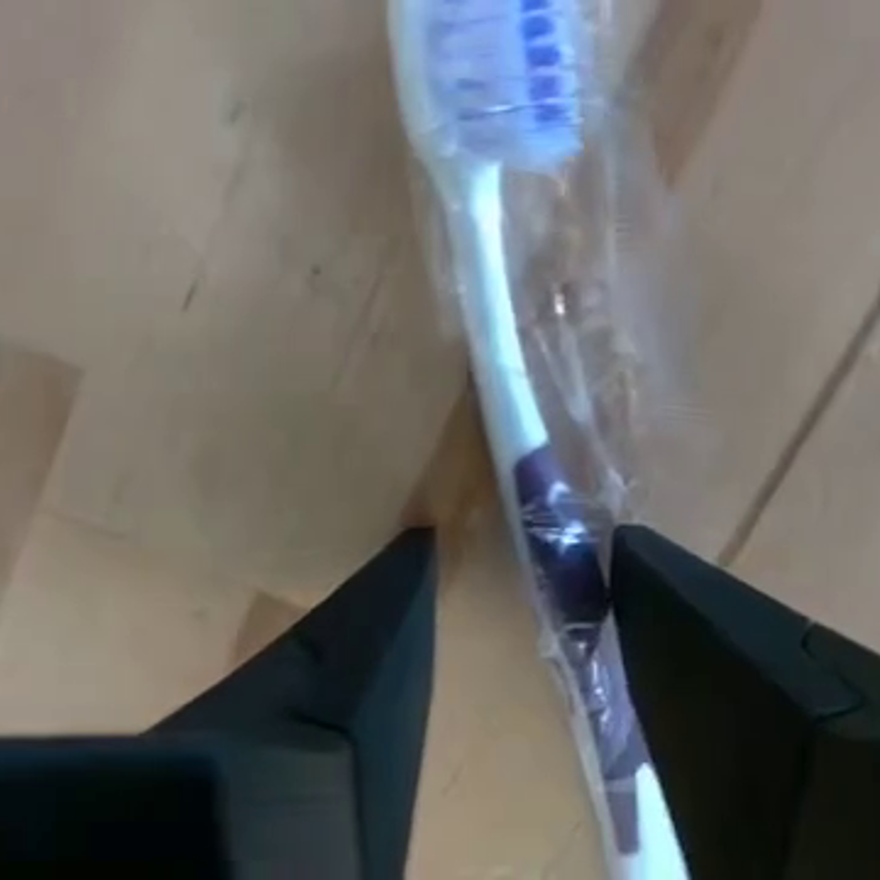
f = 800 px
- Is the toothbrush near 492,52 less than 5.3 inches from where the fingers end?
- Yes.
